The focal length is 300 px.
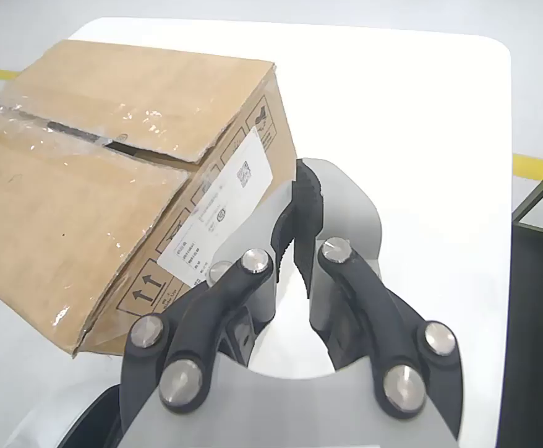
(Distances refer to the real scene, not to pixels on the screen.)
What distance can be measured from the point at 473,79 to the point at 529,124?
3.088ft

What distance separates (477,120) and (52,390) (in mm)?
1251

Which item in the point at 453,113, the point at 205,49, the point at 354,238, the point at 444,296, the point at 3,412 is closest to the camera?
the point at 354,238

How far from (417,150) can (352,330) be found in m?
0.336

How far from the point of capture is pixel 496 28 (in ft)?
4.077

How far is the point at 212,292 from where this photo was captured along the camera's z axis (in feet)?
0.269

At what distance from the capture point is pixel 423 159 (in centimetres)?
34.3

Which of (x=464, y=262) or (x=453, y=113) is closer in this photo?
(x=464, y=262)

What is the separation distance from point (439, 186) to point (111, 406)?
0.716 m

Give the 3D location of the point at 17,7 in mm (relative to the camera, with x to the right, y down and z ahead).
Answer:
(-2497, -2086, 2655)

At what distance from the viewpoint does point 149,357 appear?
0.236 feet

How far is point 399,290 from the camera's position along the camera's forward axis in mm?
289

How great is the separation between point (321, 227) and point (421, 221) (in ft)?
0.837

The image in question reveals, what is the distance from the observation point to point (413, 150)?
352 mm

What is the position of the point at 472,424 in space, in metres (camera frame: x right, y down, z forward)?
(0.160, 0.163, 0.232)

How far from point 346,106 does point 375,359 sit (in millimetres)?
404

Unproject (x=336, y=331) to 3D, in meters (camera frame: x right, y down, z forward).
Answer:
(0.019, 0.032, 0.091)

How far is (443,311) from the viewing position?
0.893ft

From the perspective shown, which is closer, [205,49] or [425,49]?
[425,49]

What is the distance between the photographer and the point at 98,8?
2.196 metres

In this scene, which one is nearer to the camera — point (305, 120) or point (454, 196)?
point (454, 196)

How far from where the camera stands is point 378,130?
1.238ft

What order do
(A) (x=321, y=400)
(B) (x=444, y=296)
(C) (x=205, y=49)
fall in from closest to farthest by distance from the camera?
1. (A) (x=321, y=400)
2. (B) (x=444, y=296)
3. (C) (x=205, y=49)
